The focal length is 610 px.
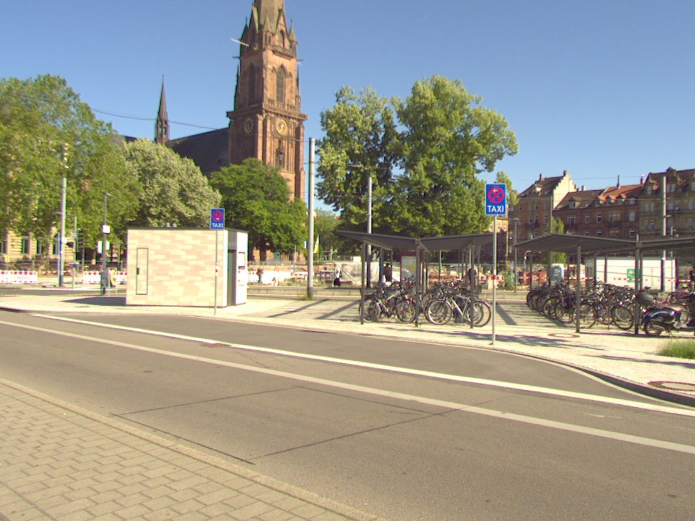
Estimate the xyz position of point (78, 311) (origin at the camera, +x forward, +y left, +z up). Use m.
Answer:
(21.02, 9.03, -1.65)

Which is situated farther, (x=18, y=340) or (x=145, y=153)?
(x=145, y=153)

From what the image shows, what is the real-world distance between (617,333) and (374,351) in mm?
8120

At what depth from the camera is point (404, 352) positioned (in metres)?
11.4

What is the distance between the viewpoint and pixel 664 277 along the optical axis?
45213mm

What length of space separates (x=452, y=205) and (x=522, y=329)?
41631 mm

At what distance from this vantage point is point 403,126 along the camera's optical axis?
65083 millimetres

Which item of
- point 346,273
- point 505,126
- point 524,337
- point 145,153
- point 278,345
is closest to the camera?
point 278,345

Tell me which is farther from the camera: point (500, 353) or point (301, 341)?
point (301, 341)

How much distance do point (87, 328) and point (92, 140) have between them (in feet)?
174

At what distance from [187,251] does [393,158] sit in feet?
150

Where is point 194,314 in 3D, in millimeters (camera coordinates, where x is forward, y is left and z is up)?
(20218, 4963, -1699)

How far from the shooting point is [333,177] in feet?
196

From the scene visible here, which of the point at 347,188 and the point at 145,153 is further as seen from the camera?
the point at 145,153

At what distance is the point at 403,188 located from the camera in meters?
57.7

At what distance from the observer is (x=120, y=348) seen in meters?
11.6

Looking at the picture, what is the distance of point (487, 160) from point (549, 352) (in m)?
50.2

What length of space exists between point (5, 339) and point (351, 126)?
56.3m

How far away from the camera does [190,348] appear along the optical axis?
1186 cm

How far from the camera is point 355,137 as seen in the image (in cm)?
6414

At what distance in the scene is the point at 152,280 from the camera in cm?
2274

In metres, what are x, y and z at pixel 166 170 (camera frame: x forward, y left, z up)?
(73.28, 21.39, 10.42)

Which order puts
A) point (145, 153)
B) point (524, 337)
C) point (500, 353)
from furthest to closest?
1. point (145, 153)
2. point (524, 337)
3. point (500, 353)
